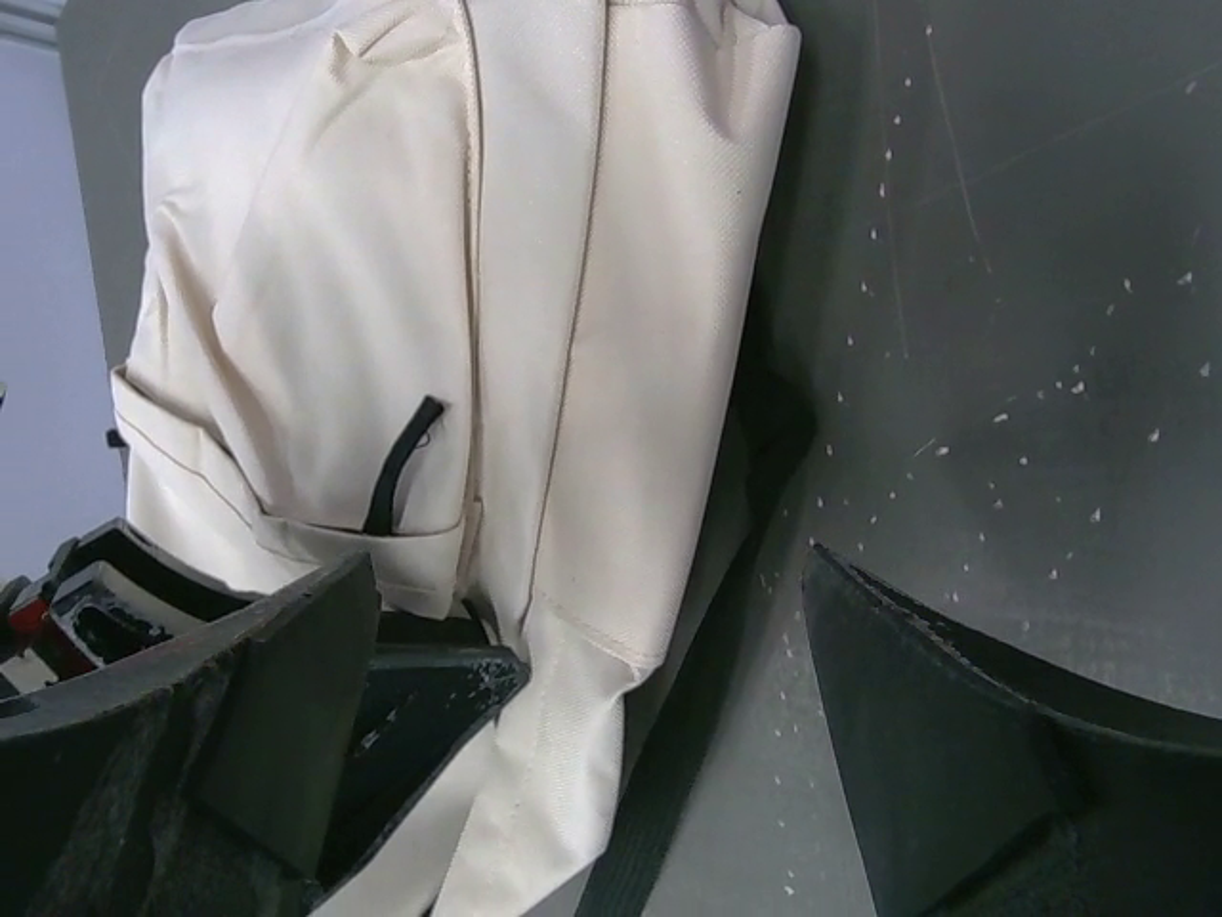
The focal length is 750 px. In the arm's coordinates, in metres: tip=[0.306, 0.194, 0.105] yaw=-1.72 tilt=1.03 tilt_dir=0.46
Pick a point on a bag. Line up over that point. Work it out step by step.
Bag: pixel (455, 230)
Going straight down, the gripper lands at: (815, 515)
Gap right in the picture ≈ -0.074 m
Gap up in the picture ≈ 0.079 m
Picture right, in the arm's axes = (cos(yaw), sin(yaw)) = (cos(-1.72), sin(-1.72)) = (-0.149, -0.989)
Picture up, in the arm's axes = (-sin(yaw), cos(yaw)) = (0.989, -0.149)
Move = gap right × picture right + gap up × picture up = -0.074 × (-0.149, -0.989) + 0.079 × (0.989, -0.149) = (0.089, 0.061) m
New position = tip + move = (0.306, 0.194) + (0.089, 0.061) = (0.395, 0.255) m
Length of the move = √(0.089² + 0.061²) = 0.108 m
Already lined up (within 0.02 m)? 0.108 ≥ 0.02, so no
